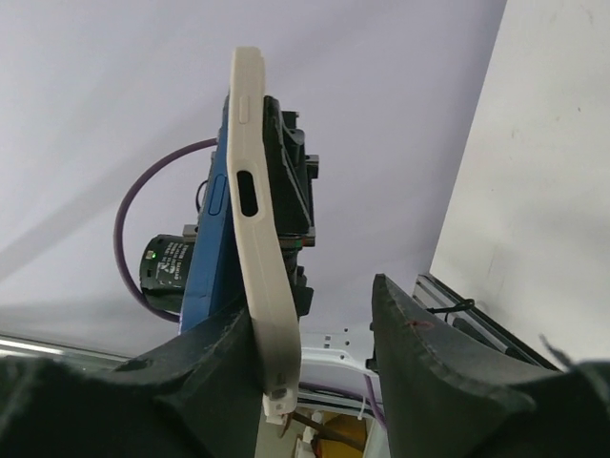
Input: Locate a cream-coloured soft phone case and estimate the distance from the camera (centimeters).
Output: (257, 219), 12.3 cm
